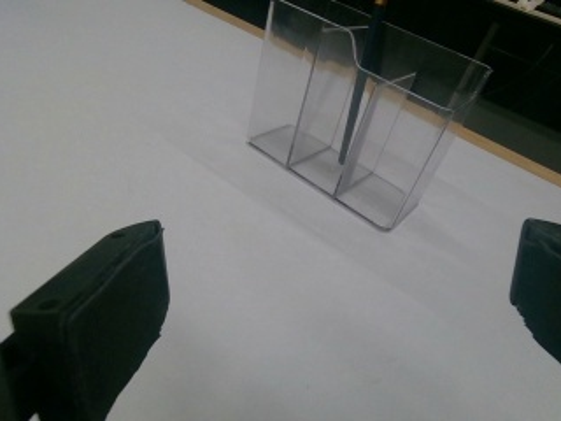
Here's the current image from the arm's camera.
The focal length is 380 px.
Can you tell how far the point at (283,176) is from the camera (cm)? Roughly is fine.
27 cm from the camera.
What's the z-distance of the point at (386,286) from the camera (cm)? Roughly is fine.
Estimated at 21 cm.
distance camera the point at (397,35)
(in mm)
Roughly 243 mm.
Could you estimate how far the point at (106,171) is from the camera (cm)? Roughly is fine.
Roughly 23 cm from the viewpoint.
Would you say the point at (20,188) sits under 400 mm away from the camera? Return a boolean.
true
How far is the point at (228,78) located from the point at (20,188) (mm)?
My estimate is 228 mm.
